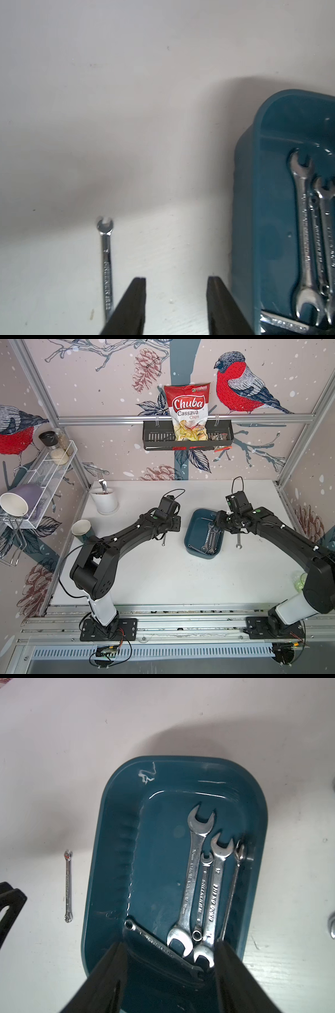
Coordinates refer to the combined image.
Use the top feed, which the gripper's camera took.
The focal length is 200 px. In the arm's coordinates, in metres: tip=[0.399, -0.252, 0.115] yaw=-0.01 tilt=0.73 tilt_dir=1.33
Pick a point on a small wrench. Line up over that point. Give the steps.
Small wrench: at (106, 265)
Going straight down, the gripper lands at: (158, 254)
Error right in the picture ≈ -0.047 m
Error up in the picture ≈ -0.007 m
Picture right, in the arm's axes = (cos(yaw), sin(yaw)) = (cos(-0.01), sin(-0.01)) = (1.000, -0.010)
Picture up, in the arm's axes = (-sin(yaw), cos(yaw)) = (0.010, 1.000)
Move = error right × picture right + error up × picture up = -0.047 × (1.000, -0.010) + (-0.007) × (0.010, 1.000) = (-0.047, -0.007) m
Target = tip + move = (0.399, -0.252) + (-0.047, -0.007) = (0.352, -0.259) m
Length of the move = √((-0.047)² + (-0.007)²) = 0.048 m
Already lined up (within 0.02 m)? 0.048 ≥ 0.02, so no
